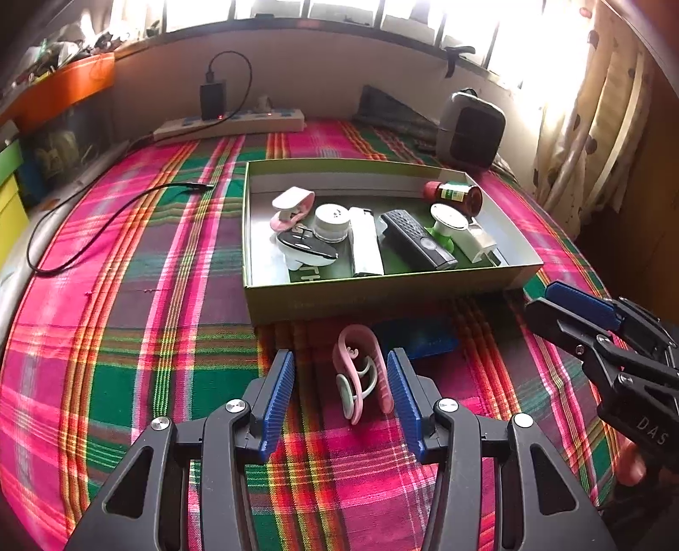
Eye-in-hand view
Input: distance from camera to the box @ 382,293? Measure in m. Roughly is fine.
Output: That's 0.14 metres.
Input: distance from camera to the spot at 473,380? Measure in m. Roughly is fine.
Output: That's 0.14 metres.
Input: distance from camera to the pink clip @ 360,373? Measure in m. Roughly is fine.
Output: That's 0.12 metres.
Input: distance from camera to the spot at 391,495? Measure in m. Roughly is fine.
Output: That's 0.10 metres.
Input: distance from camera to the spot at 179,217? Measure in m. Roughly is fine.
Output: That's 0.19 metres.
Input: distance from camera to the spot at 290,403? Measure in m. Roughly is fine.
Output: That's 0.12 metres.
